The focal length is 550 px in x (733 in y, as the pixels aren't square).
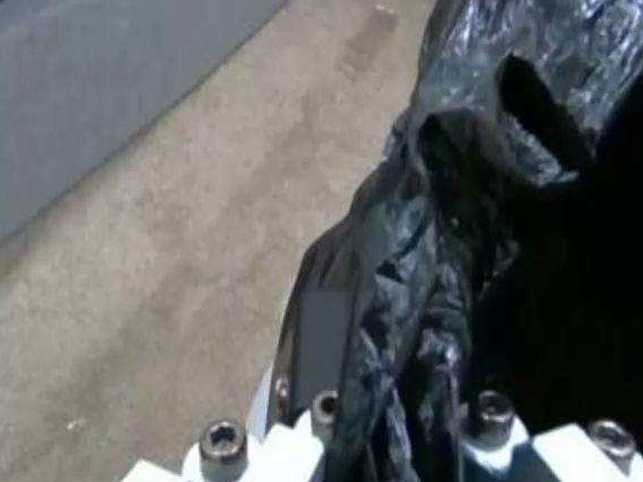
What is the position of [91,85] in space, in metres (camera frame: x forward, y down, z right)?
(0.584, -0.122, -0.241)

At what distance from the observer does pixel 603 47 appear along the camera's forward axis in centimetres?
11.7

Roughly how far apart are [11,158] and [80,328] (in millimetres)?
135

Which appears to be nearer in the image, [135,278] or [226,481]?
[226,481]

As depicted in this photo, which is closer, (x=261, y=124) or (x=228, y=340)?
(x=228, y=340)

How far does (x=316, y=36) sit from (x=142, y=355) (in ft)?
1.785

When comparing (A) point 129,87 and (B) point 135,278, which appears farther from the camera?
(A) point 129,87

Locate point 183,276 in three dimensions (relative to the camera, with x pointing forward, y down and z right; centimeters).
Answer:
(59.6, 3.0, -14.9)

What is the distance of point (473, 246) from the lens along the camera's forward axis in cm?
11.1

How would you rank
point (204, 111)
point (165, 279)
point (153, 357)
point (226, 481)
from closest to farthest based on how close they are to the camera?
point (226, 481), point (153, 357), point (165, 279), point (204, 111)

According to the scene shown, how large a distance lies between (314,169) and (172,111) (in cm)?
19.6

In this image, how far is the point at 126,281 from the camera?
1.885 feet

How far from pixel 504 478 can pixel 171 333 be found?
497 millimetres

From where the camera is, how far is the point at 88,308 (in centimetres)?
54.5

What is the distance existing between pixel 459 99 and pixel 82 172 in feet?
1.938

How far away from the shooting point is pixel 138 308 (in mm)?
560

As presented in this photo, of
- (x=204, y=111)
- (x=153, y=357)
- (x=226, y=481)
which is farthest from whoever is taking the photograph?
(x=204, y=111)

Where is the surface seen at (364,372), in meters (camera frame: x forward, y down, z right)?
(0.097, 0.018, 0.008)

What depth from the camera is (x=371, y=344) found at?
0.322ft

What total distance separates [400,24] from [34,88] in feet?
2.226

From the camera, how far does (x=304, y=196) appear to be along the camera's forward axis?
710 millimetres

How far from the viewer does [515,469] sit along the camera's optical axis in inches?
3.59

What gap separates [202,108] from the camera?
0.758m
